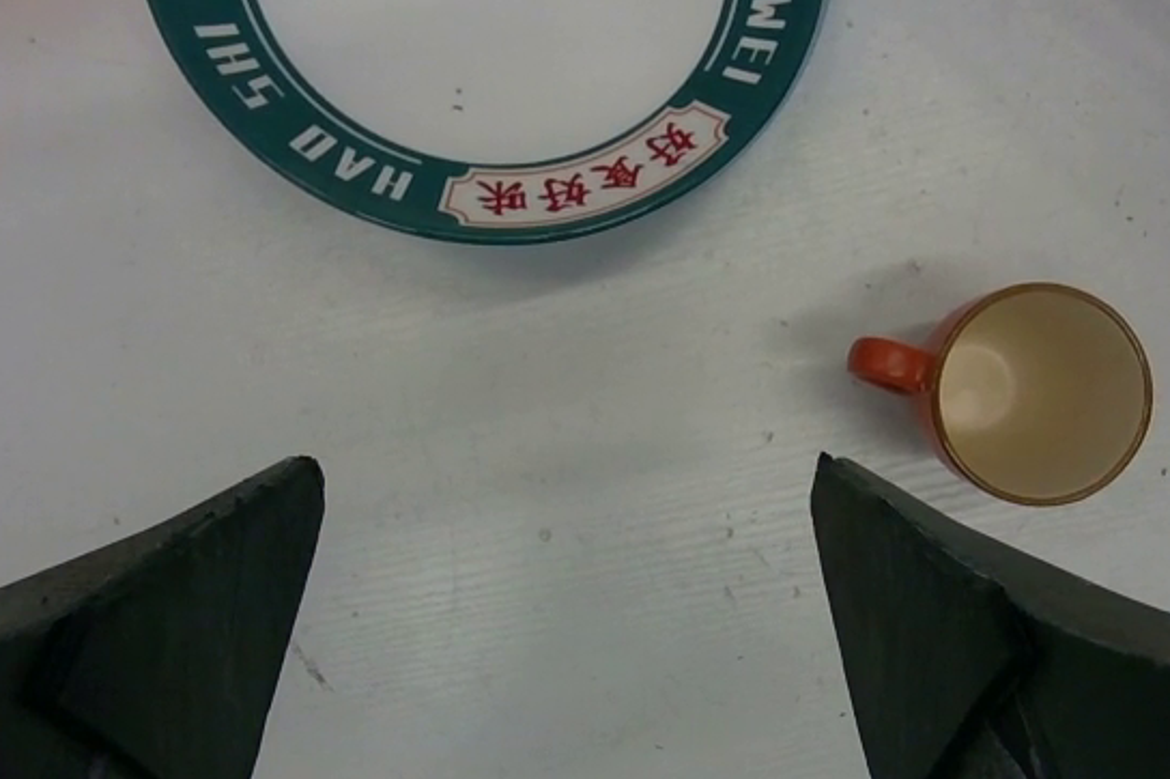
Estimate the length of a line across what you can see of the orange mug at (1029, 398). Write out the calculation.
Real size: about 6.6 cm
Edges: (926, 434), (1144, 359)
Size in the image = sqrt((1144 - 926)^2 + (434 - 359)^2) = 231 px
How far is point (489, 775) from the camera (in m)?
0.30
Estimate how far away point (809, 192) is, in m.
0.29
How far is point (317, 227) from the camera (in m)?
0.30
